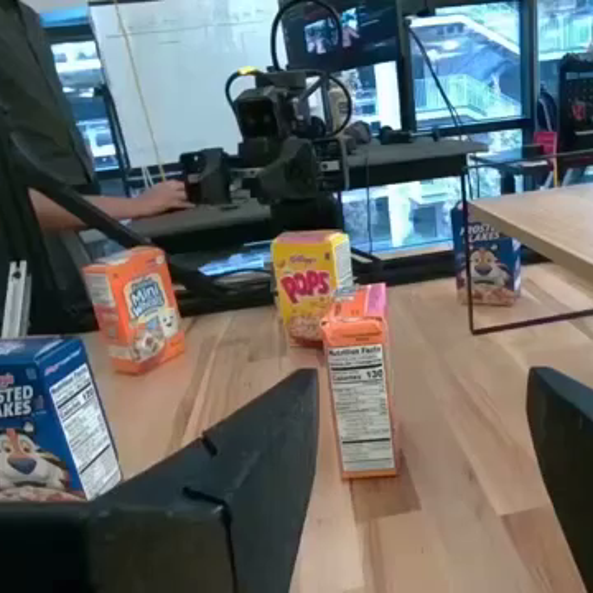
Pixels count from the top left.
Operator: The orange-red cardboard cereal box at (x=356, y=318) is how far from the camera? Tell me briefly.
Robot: Somewhere near 342 mm.
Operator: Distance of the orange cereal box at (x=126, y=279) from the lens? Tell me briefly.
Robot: Looks like 555 mm.
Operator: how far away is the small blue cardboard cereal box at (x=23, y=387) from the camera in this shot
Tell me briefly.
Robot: Somewhere near 336 mm.
